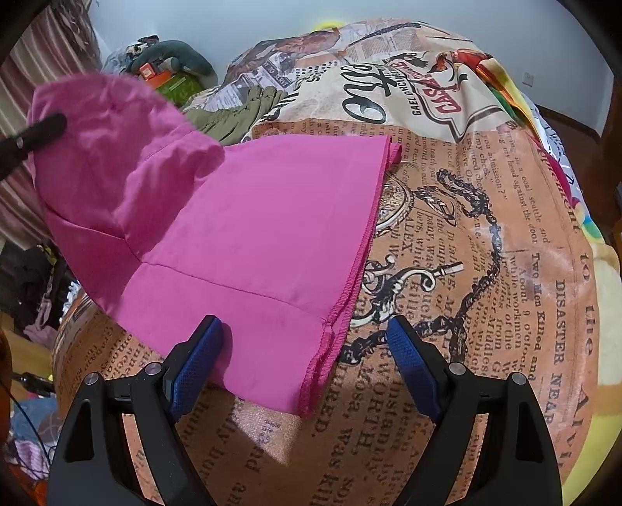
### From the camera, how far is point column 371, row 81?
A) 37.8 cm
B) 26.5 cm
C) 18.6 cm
B

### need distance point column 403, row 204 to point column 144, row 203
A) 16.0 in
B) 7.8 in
B

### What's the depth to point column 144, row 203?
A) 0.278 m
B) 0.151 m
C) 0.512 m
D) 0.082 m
B

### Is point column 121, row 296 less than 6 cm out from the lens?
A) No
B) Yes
A

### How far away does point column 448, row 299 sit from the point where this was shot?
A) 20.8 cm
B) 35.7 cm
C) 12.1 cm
C

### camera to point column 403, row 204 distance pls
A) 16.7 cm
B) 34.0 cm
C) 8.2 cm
A

